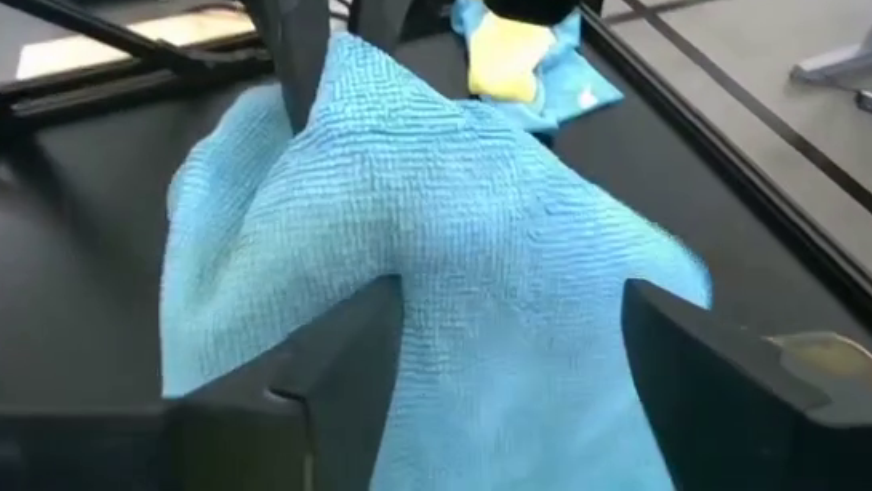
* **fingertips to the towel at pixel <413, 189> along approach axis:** 0.8 centimeters
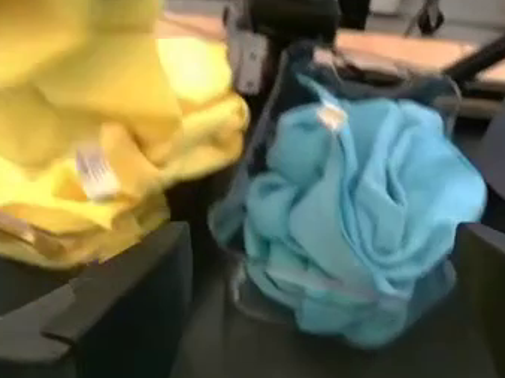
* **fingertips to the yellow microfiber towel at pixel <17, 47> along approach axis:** 13.3 centimeters
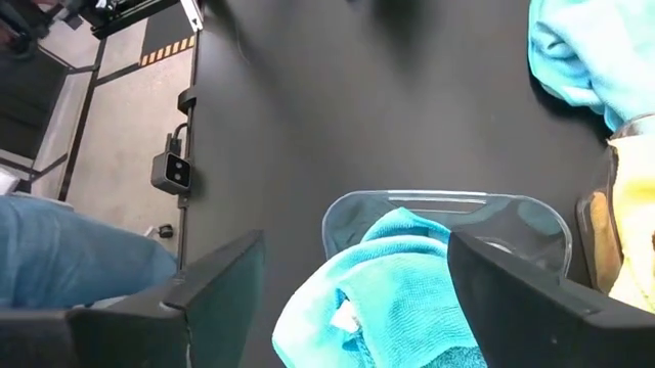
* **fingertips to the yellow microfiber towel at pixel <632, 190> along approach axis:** 9.7 centimeters
